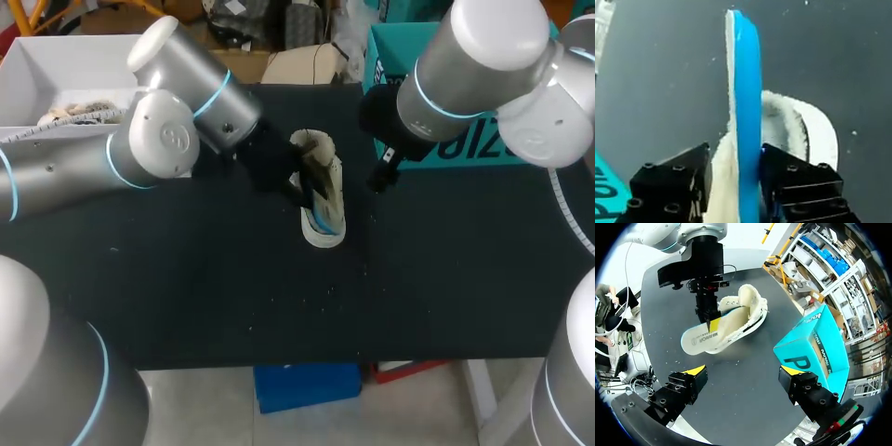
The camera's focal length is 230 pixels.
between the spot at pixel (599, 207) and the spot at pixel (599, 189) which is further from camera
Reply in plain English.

Between the spot at pixel (599, 207) and the spot at pixel (599, 189), the greater distance from the camera belongs to the spot at pixel (599, 189).

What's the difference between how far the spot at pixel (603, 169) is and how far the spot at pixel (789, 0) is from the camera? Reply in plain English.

The range offset of the spot at pixel (603, 169) beyond the spot at pixel (789, 0) is 0.195 meters.

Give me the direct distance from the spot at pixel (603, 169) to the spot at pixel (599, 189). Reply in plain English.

In the real scene, the spot at pixel (603, 169) and the spot at pixel (599, 189) are separated by 0.097 meters, point to point.

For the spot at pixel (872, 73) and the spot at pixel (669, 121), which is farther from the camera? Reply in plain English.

For the spot at pixel (872, 73) versus the spot at pixel (669, 121), the deeper object is the spot at pixel (669, 121).

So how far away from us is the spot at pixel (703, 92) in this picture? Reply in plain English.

The distance between the lens and the spot at pixel (703, 92) is 0.255 meters.

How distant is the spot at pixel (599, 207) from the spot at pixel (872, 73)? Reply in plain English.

The segment joining the spot at pixel (872, 73) and the spot at pixel (599, 207) has a length of 0.355 meters.

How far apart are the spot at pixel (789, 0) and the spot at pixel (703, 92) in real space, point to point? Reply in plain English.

The straight-line distance between the spot at pixel (789, 0) and the spot at pixel (703, 92) is 0.135 meters.

